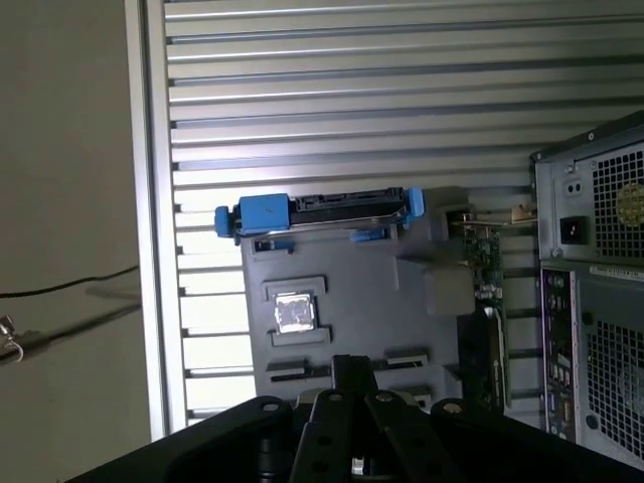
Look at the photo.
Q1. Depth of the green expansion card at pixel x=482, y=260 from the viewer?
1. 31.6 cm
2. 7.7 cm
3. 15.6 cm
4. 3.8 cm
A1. 1.

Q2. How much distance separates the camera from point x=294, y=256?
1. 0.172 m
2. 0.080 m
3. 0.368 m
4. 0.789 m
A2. 3.

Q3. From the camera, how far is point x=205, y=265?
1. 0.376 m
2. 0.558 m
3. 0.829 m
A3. 1.

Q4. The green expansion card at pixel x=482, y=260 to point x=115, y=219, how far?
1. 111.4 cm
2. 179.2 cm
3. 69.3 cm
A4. 1.

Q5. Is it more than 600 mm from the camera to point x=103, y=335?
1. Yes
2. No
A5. 1.

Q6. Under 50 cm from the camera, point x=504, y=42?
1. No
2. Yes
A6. 2.

